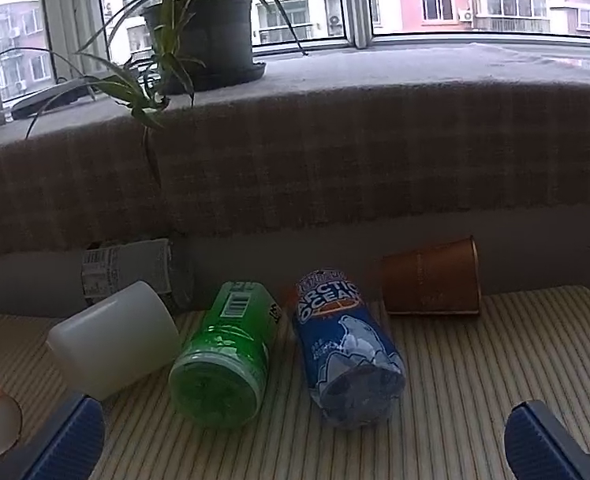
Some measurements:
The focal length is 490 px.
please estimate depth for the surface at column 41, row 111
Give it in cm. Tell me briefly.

59.8 cm, roughly.

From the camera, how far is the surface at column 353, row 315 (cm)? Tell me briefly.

Around 34.4 cm.

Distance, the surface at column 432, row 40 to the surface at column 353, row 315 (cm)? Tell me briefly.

Estimated: 104.6 cm.

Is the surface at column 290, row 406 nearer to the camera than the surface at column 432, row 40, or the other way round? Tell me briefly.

the surface at column 290, row 406

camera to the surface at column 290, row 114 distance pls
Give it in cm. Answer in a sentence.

The depth is 44.6 cm.

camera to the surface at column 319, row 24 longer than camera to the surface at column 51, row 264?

yes

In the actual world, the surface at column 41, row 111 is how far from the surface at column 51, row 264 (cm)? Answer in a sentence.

The distance is about 23.0 cm.

